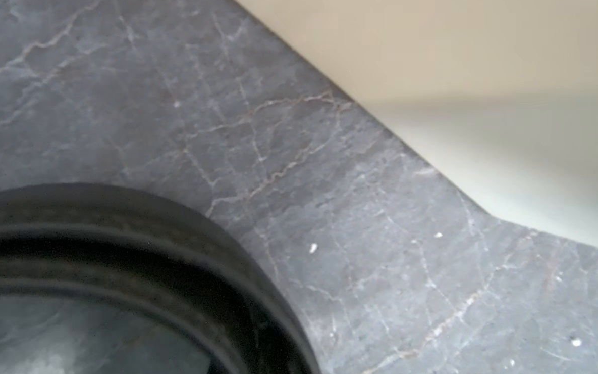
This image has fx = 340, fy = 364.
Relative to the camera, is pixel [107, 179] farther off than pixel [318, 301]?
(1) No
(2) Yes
(1) No
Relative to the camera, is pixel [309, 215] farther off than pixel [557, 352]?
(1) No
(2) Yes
(1) No
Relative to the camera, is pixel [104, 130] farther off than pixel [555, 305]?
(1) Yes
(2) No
(2) No
